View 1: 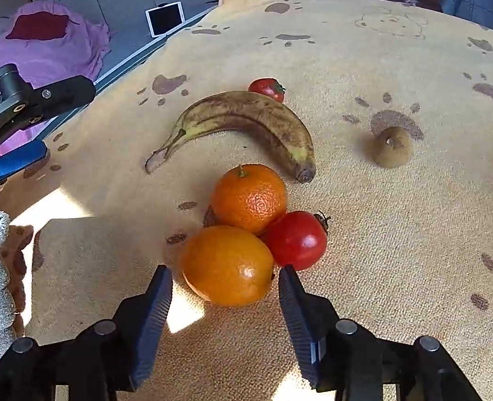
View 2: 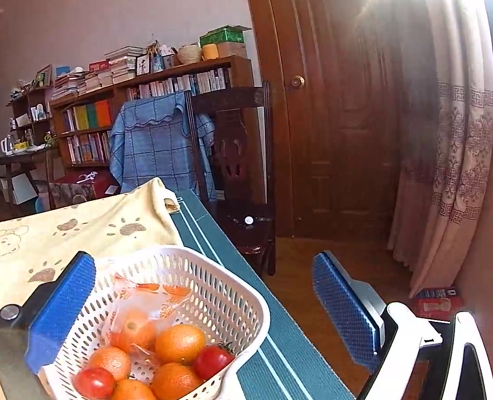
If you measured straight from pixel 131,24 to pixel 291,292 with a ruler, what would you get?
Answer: ~192.9 cm
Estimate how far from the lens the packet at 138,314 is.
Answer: ~20.6 cm
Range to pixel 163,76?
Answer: ~139.4 cm
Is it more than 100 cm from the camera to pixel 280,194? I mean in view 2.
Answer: yes
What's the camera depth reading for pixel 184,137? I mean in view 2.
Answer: ~127.6 cm
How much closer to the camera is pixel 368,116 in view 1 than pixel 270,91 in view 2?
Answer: 89.0 cm
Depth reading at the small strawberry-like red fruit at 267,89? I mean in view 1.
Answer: ~21.4 cm
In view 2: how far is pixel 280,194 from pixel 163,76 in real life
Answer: ~97.2 cm
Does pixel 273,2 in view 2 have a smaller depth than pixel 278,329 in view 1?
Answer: no
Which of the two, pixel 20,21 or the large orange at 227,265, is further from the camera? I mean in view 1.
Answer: pixel 20,21
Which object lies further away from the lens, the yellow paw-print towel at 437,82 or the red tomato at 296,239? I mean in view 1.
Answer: the yellow paw-print towel
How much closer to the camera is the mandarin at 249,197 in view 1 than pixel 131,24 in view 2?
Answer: 134.7 cm
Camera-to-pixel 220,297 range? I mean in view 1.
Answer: ~12.2 cm
